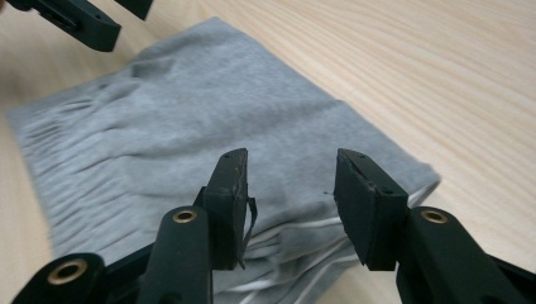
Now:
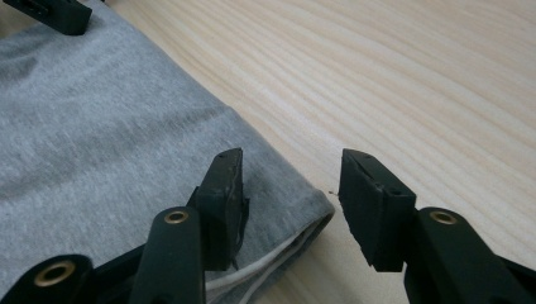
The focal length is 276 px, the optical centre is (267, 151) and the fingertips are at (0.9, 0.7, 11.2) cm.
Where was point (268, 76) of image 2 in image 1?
[362, 84]
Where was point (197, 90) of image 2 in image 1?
[317, 88]
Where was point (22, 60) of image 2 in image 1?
[166, 59]
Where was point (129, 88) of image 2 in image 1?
[259, 83]
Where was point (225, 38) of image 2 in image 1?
[324, 53]
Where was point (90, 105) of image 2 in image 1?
[226, 95]
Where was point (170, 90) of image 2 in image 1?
[294, 86]
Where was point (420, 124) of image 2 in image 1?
[497, 129]
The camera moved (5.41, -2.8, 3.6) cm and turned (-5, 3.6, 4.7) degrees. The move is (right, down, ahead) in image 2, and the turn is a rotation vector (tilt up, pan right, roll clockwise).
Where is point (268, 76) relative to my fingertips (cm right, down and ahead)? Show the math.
Match in image 1: (362, 84)
Lens distortion: small
With the camera's turn undone = (362, 84) rotated by (5, -3.6, -4.7) degrees = (338, 52)
Shift in x = 338 - 268 = 70 px
Pixels from centre = 338 - 267 = 71 px
Depth = (focal length * move right - pixels from centre * move ahead) / shift = (276 * 5.41 - 71 * 3.6) / 70 = (1493.16 - 255.6) / 70 = 1237.56 / 70 = 17.7 cm
Right of the camera = (x - centre x) * depth / focal length = (268 - 267) * 17.7 / 276 = 0.1 cm
Down from the camera = (y - centre y) * depth / focal length = (76 - 151) * 17.7 / 276 = -4.8 cm
From the fingertips = (right, down, depth) - fingertips = (0.1, -4.8, 17.7) - (0.9, 0.7, 11.2) = (-0.8, -5.5, 6.5) cm
Is that point where the fingertips would close? no
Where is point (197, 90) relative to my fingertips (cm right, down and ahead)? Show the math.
Match in image 1: (317, 88)
Lens distortion: small
With the camera's turn undone = (317, 88) rotated by (5, -3.6, -4.7) degrees = (294, 60)
Shift in x = 294 - 197 = 97 px
Pixels from centre = 294 - 267 = 27 px
Depth = (focal length * move right - pixels from centre * move ahead) / shift = (276 * 5.41 - 27 * 3.6) / 97 = (1493.16 - 97.2) / 97 = 1395.96 / 97 = 14.4 cm
Right of the camera = (x - centre x) * depth / focal length = (197 - 267) * 14.4 / 276 = -3.7 cm
Down from the camera = (y - centre y) * depth / focal length = (90 - 151) * 14.4 / 276 = -3.2 cm
From the fingertips = (right, down, depth) - fingertips = (-3.7, -3.2, 14.4) - (0.9, 0.7, 11.2) = (-4.6, -3.9, 3.2) cm
Is that point where the fingertips would close? no
